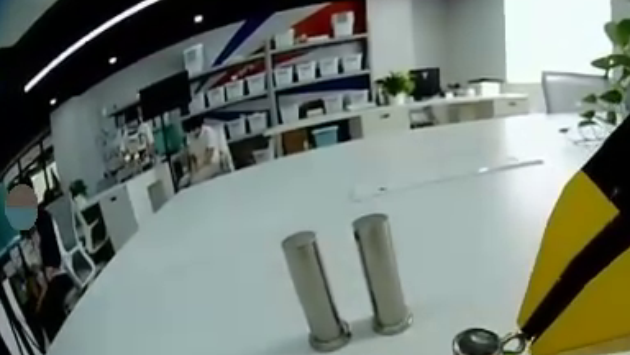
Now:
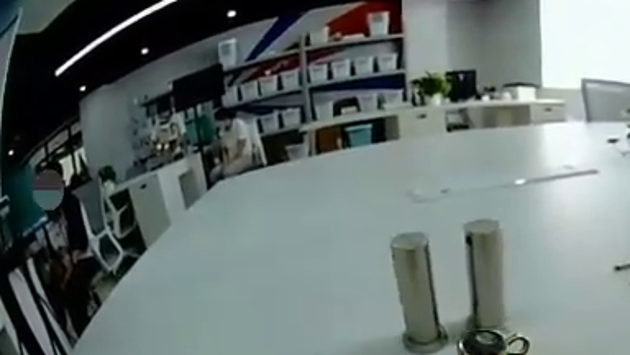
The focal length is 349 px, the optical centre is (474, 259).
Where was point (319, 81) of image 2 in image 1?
[284, 84]
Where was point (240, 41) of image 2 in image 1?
[206, 47]
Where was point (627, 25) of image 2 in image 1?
[590, 17]
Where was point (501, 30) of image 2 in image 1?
[465, 27]
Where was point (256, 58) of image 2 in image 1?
[222, 63]
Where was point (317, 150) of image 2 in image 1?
[283, 153]
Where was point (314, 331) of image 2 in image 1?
[238, 331]
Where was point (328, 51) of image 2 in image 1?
[294, 54]
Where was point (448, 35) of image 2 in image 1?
[413, 33]
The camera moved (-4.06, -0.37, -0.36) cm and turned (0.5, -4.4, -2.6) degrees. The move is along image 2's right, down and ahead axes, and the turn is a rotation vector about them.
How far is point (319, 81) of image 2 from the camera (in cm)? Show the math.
In image 1: (284, 84)
Lens distortion: too large to triangulate
Estimated depth ≈ 411.1 cm
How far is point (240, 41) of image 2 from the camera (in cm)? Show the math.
In image 1: (206, 47)
Lens distortion: too large to triangulate
Estimated depth ≈ 371.1 cm
